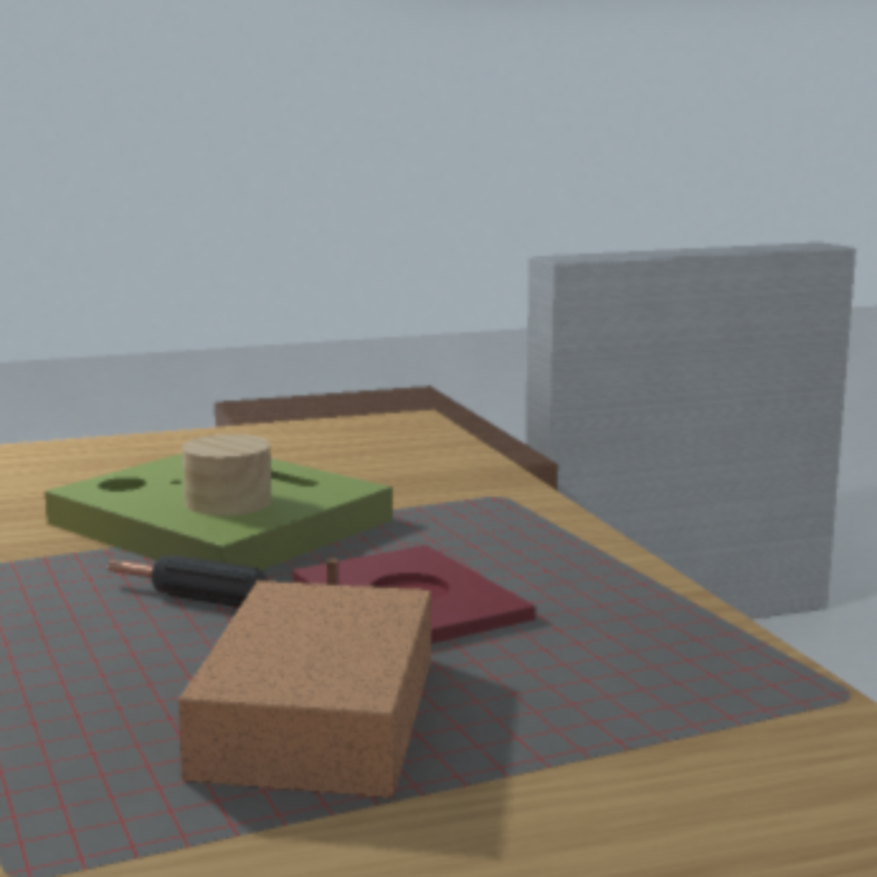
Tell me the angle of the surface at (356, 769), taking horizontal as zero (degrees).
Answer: 90 deg
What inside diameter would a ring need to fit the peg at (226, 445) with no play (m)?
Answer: 0.05 m
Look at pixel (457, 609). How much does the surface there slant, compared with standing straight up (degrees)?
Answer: 90 deg
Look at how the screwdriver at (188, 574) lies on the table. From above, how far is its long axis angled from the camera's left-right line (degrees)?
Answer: 20 deg
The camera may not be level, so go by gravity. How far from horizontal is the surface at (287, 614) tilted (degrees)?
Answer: 0 deg
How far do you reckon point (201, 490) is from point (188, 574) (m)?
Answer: 0.09 m
